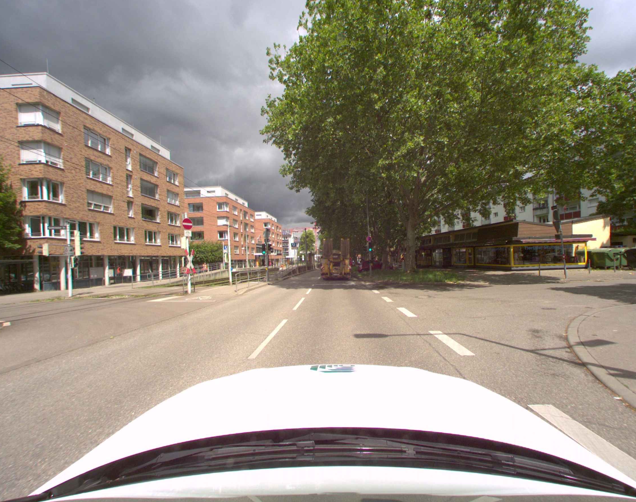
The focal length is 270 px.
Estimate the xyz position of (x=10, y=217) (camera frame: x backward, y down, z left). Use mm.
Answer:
(-21633, -2407, 22967)

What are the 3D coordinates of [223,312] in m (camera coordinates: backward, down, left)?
(-8.70, 1.92, 2.96)

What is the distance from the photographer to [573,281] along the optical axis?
13.9 metres

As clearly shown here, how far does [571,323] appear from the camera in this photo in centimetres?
572

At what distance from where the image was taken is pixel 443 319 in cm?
677

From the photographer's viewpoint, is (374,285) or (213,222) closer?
(374,285)

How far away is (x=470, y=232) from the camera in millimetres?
27347

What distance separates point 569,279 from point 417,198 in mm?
10453

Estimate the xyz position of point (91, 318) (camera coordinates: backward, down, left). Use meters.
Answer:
(-8.16, 1.93, 6.54)

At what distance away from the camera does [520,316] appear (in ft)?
22.0

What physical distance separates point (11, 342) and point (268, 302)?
6.52 metres

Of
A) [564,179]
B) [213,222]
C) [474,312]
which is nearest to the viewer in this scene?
[474,312]

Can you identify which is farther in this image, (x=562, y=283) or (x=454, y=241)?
(x=454, y=241)

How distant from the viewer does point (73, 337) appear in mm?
5989

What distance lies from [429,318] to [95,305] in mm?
12495

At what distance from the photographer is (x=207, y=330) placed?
21.2 feet

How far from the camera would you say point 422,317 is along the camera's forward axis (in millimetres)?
7171

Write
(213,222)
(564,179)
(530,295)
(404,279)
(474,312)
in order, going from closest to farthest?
(474,312), (530,295), (564,179), (404,279), (213,222)

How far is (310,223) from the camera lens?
98.5 ft

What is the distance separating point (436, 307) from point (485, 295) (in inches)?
137

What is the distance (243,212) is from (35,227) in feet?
148

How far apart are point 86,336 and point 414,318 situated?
24.5 feet

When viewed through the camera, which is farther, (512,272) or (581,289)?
(512,272)
